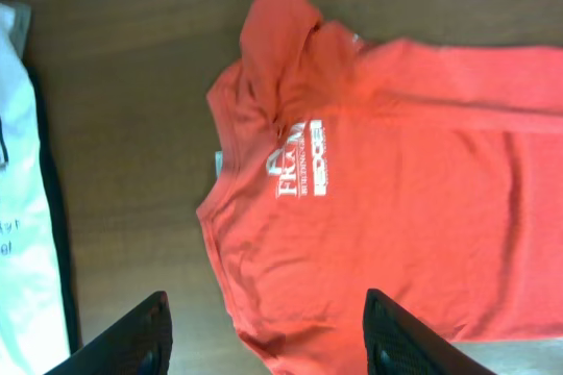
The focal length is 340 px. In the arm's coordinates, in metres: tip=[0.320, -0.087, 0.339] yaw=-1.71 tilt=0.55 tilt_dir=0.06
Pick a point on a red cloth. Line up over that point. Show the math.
Red cloth: pixel (409, 186)
Spot straight below the gripper: (301, 237)
Error right in the picture ~ 0.138 m
Error up in the picture ~ 0.065 m
Picture right, in the arm's axes = (cos(yaw), sin(yaw)) = (cos(-1.71), sin(-1.71)) = (-0.139, -0.990)
Picture up, in the arm's axes = (-sin(yaw), cos(yaw)) = (0.990, -0.139)
Move = error right * picture right + error up * picture up = 0.138 * (-0.139, -0.990) + 0.065 * (0.990, -0.139) = (0.045, -0.146) m
New position = tip + move = (0.320, -0.087) + (0.045, -0.146) = (0.365, -0.233) m
Length of the move = sqrt(0.045**2 + (-0.146)**2) = 0.153 m
Lined up before the move (within 0.02 m)? 0.153 >= 0.02, so no
